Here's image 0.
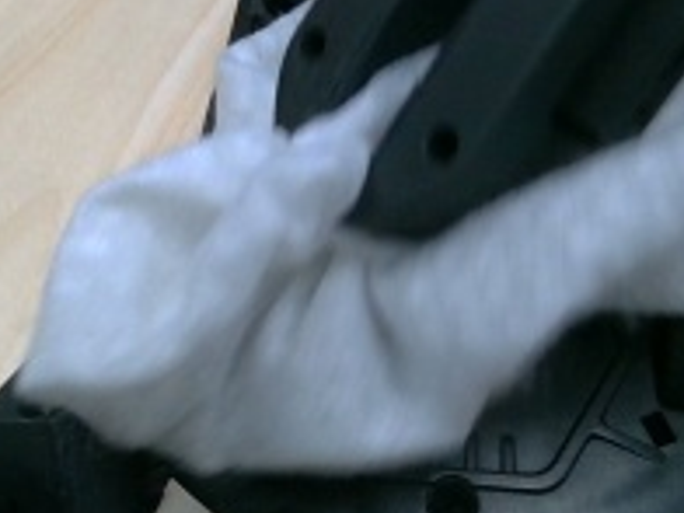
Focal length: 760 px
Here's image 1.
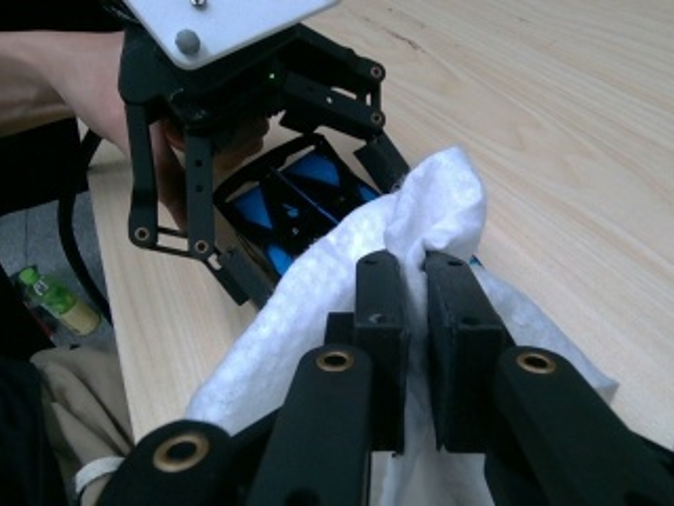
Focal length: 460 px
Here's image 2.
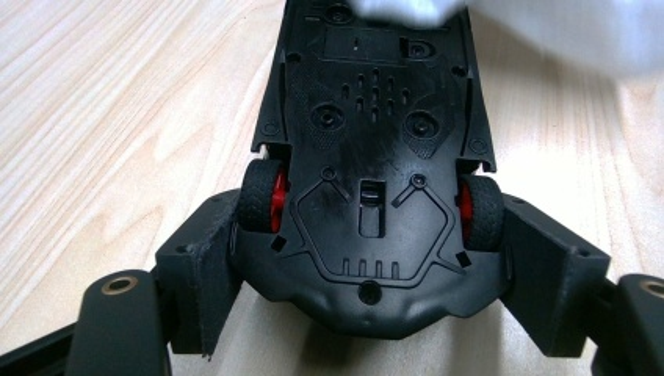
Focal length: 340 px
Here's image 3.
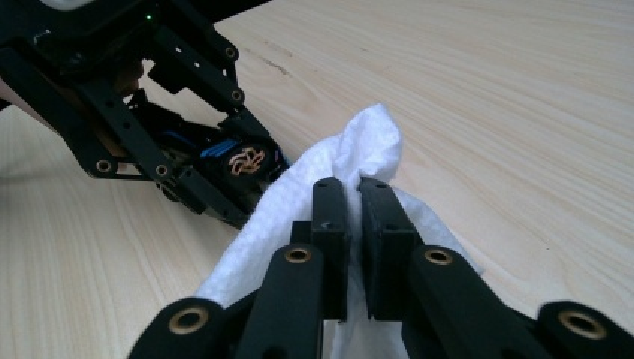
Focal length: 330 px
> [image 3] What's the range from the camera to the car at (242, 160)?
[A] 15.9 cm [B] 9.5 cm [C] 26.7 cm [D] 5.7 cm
A
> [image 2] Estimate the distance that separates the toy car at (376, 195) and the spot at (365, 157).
1.0 cm.
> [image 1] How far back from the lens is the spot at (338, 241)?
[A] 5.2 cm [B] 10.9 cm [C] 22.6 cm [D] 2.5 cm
B
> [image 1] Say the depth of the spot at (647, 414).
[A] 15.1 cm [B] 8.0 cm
A
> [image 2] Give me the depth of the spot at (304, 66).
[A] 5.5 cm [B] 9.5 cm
B
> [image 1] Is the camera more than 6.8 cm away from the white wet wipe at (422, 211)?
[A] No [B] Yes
B
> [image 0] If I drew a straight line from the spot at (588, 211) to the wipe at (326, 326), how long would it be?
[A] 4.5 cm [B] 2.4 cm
B
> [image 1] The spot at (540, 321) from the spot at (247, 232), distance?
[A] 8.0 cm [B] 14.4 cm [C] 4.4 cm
B
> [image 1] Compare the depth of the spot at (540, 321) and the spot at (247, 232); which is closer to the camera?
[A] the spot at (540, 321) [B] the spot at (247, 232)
A
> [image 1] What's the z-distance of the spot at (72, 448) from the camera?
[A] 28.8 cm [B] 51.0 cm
A
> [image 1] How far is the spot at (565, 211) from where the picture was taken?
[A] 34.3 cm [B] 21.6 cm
B
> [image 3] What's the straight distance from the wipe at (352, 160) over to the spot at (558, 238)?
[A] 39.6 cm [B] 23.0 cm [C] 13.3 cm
C
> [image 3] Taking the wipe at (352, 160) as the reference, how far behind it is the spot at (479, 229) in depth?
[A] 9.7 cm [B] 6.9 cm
B
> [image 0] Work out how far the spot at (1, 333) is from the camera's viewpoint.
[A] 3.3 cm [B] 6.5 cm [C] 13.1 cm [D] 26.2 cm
C
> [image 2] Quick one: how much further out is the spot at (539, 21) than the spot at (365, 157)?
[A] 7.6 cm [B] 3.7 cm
A
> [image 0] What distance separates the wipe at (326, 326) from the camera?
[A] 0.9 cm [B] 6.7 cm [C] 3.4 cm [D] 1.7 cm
B
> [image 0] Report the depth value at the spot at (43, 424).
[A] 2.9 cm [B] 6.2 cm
B
